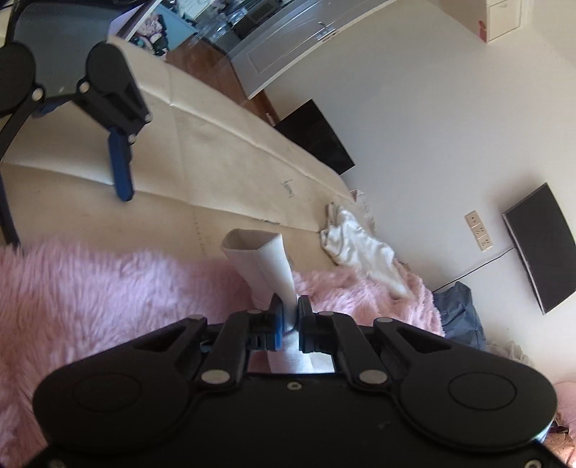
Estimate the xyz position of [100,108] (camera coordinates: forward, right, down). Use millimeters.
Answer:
(141, -142, -92)

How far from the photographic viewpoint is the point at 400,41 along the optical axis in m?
1.68

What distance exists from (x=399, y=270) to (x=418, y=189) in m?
1.11

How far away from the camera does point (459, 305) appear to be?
125.1 cm

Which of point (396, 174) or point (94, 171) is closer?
point (94, 171)

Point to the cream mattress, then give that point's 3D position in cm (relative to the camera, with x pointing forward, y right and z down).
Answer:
[223, 158], at (37.3, -10.5, -11.0)

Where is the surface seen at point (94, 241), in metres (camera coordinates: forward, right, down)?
(0.161, -0.153, 0.005)

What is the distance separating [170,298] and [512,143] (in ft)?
6.63

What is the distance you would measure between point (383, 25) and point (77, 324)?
266.4 centimetres

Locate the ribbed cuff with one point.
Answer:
(256,252)

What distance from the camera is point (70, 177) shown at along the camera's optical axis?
0.16m

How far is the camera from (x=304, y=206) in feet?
1.75

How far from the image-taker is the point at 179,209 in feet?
0.85

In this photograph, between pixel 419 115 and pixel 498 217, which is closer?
pixel 498 217

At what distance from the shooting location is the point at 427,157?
1.61 metres

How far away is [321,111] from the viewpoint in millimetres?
1992

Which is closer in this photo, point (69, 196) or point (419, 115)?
point (69, 196)

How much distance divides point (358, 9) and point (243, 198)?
91.06 inches

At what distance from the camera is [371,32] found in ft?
5.88
